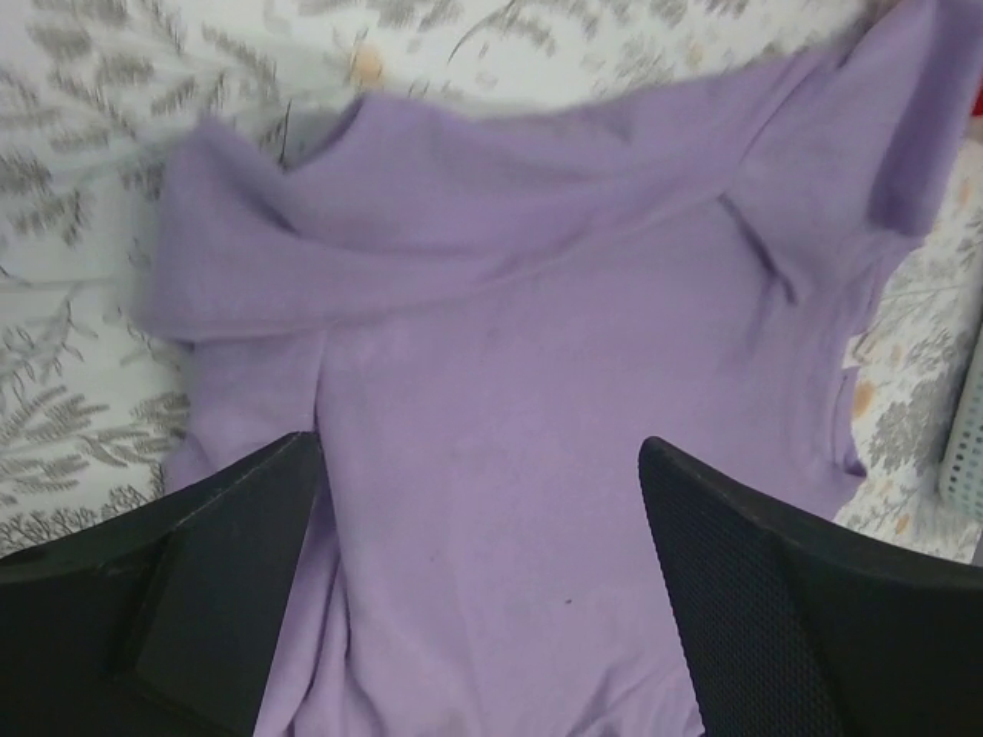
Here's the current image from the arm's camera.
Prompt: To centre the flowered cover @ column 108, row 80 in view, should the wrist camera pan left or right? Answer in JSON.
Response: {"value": "left"}

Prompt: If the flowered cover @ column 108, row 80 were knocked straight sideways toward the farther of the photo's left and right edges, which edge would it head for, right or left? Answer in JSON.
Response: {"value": "right"}

